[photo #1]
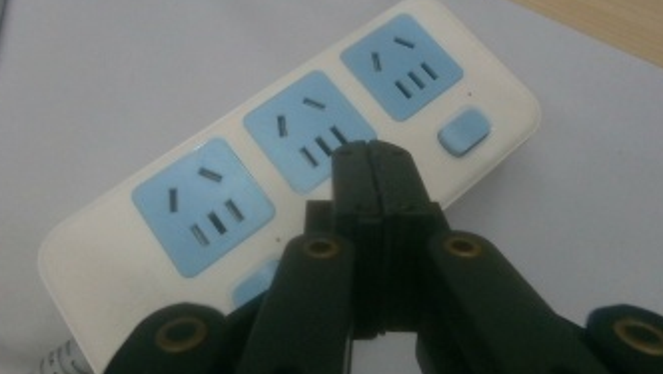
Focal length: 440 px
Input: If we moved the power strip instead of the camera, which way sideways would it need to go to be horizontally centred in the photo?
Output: Right.
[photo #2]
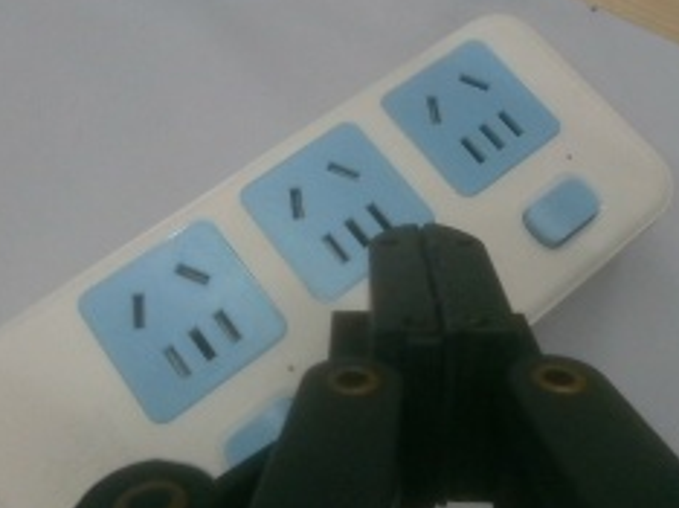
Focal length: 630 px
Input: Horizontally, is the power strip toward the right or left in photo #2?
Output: Left.
